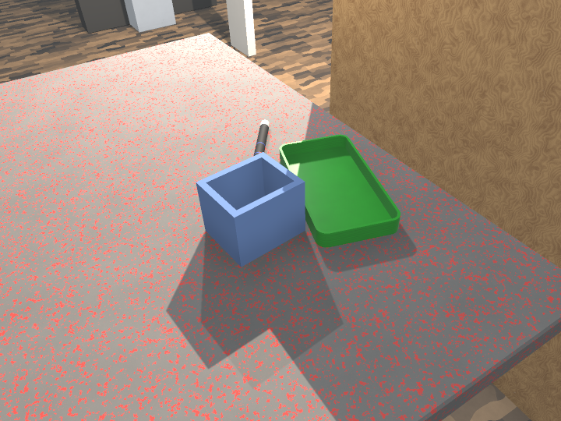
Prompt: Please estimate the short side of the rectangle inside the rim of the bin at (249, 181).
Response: About 51 millimeters.

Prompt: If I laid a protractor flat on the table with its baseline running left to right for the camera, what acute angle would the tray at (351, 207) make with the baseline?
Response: About 76°.

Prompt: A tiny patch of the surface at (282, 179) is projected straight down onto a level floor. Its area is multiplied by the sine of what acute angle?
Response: About 0°.

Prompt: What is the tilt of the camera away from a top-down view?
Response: About 50°.

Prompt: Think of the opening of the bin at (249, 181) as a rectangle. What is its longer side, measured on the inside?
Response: About 64 millimeters.

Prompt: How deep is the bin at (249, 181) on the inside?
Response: About 54 millimeters.

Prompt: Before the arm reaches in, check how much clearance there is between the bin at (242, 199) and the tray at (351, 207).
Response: About 5 millimeters.

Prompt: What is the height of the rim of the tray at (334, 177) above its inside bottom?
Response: About 16 millimeters.

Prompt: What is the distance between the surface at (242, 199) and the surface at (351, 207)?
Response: About 113 millimeters.

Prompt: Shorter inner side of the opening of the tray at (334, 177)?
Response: About 80 millimeters.

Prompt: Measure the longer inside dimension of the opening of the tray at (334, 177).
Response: About 158 millimeters.

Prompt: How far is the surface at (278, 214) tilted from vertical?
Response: About 0°.

